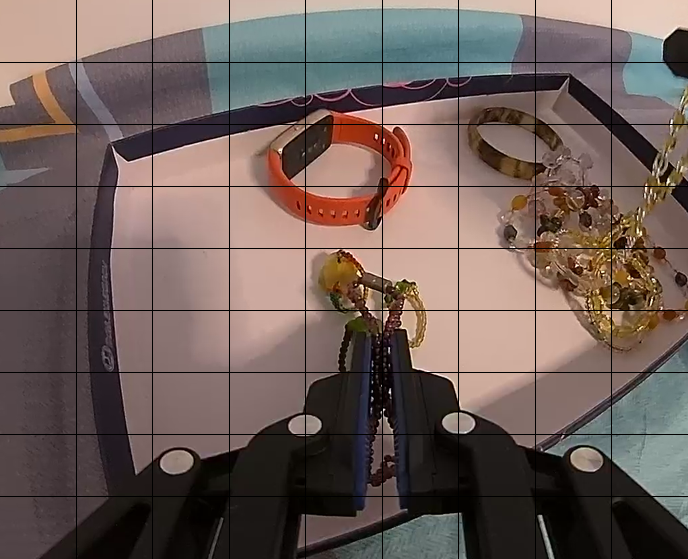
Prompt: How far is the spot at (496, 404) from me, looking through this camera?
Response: 13.9cm

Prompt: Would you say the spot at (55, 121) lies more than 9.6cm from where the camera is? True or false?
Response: True

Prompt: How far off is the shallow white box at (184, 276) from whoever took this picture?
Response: 16.5cm

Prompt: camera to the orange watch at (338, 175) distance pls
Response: 20.1cm

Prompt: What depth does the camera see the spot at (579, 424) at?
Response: 11.1cm

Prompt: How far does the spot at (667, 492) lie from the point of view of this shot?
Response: 11.2cm

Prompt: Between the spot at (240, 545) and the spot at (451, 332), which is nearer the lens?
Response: The spot at (240, 545)

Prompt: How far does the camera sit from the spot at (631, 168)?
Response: 21.2cm

